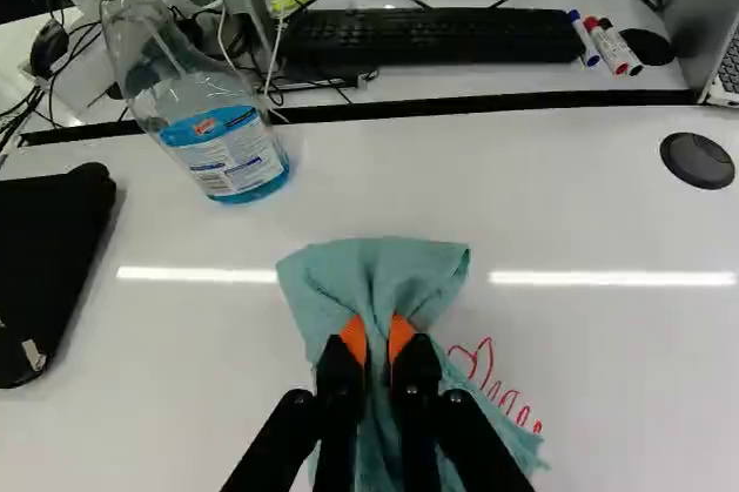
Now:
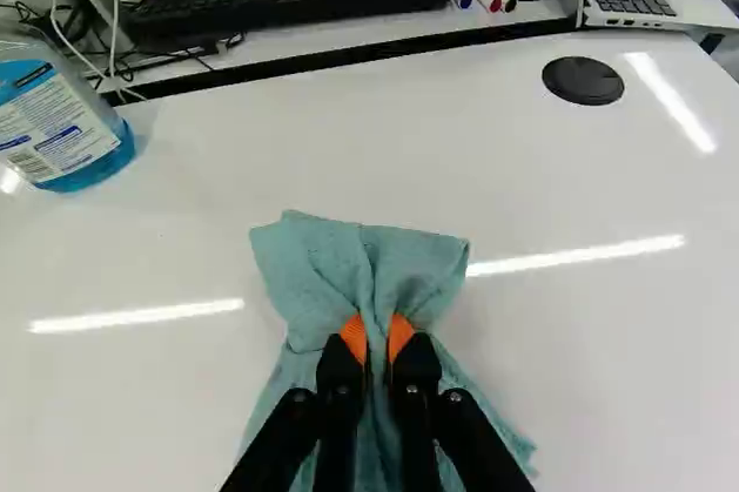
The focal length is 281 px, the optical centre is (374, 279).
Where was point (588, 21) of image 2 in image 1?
[709, 99]
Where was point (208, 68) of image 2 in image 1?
[347, 101]
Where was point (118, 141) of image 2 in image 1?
[282, 169]
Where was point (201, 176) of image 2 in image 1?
[346, 208]
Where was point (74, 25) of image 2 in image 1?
[237, 45]
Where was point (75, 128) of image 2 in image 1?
[258, 159]
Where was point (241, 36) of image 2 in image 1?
[378, 73]
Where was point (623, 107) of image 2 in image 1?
[731, 195]
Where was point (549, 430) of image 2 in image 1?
[632, 476]
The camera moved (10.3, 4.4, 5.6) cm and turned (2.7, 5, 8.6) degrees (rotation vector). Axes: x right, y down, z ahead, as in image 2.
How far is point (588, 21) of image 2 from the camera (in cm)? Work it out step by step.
Match in image 1: (709, 99)
Lens distortion: too large to triangulate
Depth: about 34.0 cm
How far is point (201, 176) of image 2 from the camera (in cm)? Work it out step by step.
Match in image 1: (346, 208)
Lens distortion: small
With the camera's turn undone = (346, 208) rotated by (-2.7, -5, -8.6) degrees = (312, 228)
Parallax in x = 312 - 201 = 111 px
Pixels from centre = 312 - 374 = -62 px
Depth = (focal length * move right - pixels from centre * move ahead) / parallax = (281 * 10.3 - (-62) * 5.6) / 111 = (2894.3 - (-347.2)) / 111 = 3241.5 / 111 = 29.2 cm
